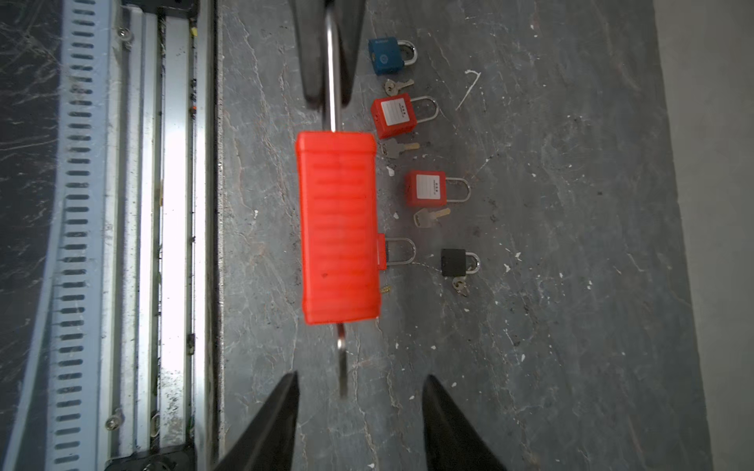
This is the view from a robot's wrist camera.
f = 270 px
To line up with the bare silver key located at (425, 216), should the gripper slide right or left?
right
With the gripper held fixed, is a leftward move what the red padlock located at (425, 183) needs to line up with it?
Yes
